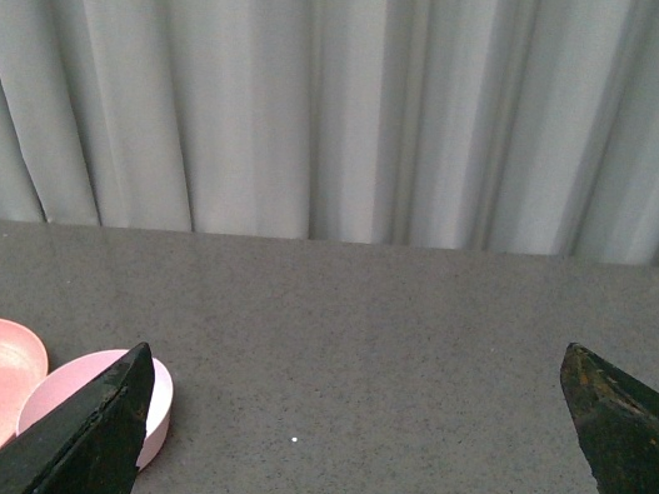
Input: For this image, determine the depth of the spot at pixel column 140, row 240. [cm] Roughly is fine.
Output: 71
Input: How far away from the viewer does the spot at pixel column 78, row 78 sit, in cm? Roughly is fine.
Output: 63
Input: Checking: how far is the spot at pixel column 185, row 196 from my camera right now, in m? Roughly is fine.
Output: 0.71
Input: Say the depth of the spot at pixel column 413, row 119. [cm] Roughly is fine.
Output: 67
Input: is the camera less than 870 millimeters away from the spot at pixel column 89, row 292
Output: Yes
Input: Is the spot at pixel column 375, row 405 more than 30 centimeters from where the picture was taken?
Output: Yes
